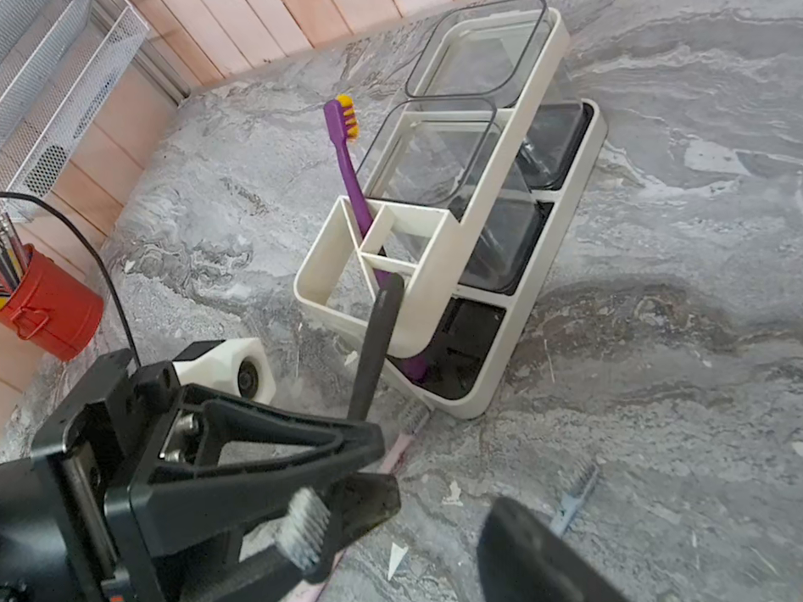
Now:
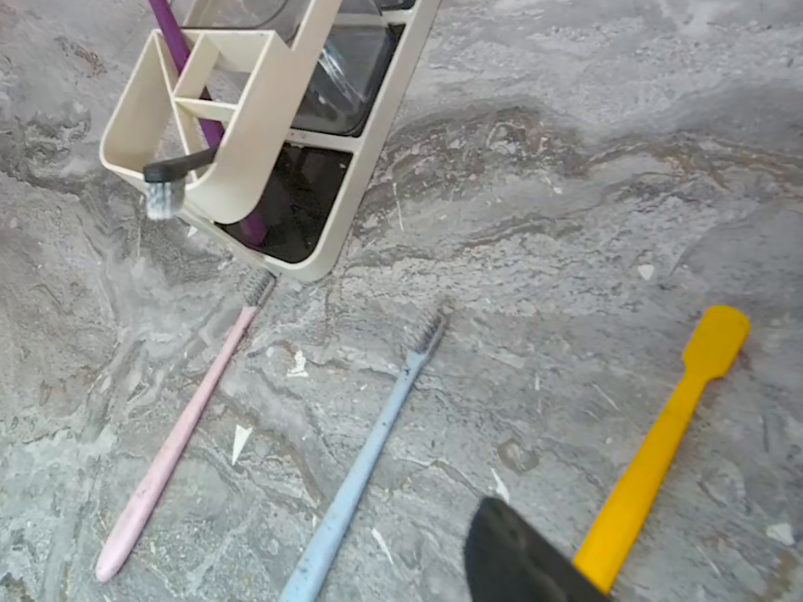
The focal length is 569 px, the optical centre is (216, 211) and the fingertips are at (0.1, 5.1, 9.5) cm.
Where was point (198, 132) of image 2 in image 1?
[373, 279]
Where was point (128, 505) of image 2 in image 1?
out of view
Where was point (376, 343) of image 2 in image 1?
[530, 483]
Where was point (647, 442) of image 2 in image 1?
out of view
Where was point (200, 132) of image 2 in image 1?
[374, 279]
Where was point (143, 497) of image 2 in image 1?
[301, 598]
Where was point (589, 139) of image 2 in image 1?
[737, 321]
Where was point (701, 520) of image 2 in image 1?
out of view
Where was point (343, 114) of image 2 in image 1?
[496, 273]
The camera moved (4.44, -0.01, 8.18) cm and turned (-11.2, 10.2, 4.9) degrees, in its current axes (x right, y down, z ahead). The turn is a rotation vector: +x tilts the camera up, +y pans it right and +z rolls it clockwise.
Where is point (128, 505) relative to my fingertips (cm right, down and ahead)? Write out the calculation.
In image 1: out of view, so can't triangulate
Depth ≈ 32.8 cm
Right of the camera ≈ -5.0 cm
Down from the camera ≈ 15.9 cm
Offset = (right, down, depth) − fingertips = (-5.0, 15.9, 32.8) − (0.1, 5.1, 9.5) = (-5.1, 10.8, 23.3) cm
If I closed now, would that point be between the fingertips? no
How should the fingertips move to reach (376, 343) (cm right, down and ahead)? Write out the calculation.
In image 1: (530, 483)
Lens distortion: small, but non-square pixels can throw off triangulation
Depth ≈ 28.5 cm
Right of the camera ≈ 8.0 cm
Down from the camera ≈ 6.2 cm
Offset = (right, down, depth) − fingertips = (8.0, 6.2, 28.5) − (0.1, 5.1, 9.5) = (7.9, 1.1, 19.0) cm
If I closed now, would that point be between the fingertips? no
